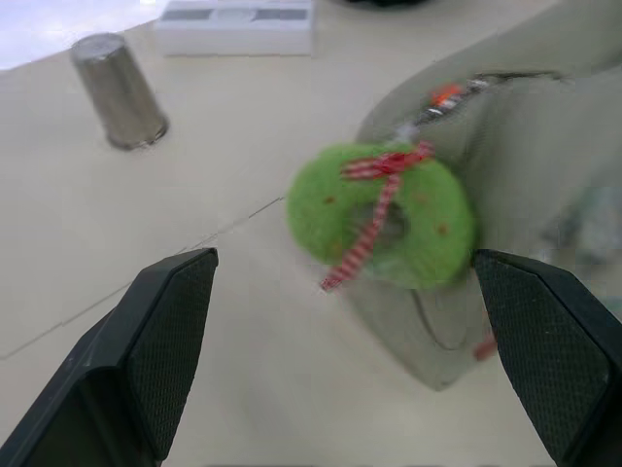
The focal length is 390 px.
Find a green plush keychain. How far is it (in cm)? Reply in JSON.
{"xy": [415, 195], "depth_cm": 13.4}
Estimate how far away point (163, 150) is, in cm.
35.6
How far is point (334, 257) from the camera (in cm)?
16.1
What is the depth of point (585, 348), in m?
0.06
